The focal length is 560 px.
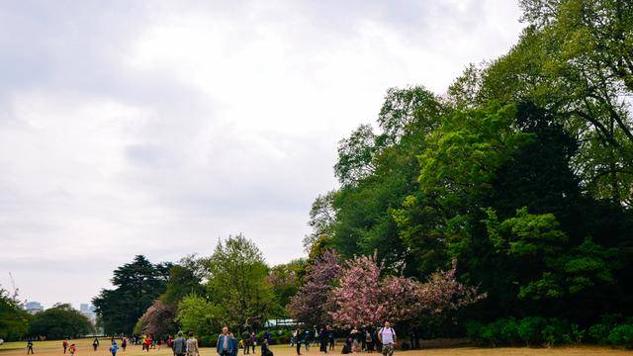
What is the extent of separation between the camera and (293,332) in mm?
58000

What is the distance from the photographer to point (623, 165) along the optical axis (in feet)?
109

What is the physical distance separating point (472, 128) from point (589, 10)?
897 centimetres

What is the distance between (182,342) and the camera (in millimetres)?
22844

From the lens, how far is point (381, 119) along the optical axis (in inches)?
2170

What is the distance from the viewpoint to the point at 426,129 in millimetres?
46031

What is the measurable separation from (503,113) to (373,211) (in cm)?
1623

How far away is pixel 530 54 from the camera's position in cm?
3338

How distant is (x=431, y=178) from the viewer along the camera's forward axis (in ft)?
118

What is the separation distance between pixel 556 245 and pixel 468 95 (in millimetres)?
13743

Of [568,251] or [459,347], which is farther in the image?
[459,347]

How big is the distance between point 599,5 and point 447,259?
18.6m

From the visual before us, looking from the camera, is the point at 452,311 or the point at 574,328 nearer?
the point at 574,328

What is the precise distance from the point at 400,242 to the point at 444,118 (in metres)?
11.3

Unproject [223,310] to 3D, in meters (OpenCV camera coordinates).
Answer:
(-9.69, 13.69, 57.97)

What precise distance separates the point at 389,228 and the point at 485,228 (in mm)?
9340

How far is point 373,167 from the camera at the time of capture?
5909 centimetres

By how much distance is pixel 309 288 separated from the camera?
55.0m

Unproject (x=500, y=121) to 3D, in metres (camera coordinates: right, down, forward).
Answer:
(10.90, -3.36, 33.03)

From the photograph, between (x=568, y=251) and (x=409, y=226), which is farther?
(x=409, y=226)

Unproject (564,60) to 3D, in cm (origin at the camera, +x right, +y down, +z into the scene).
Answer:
(1324, -626, 2988)
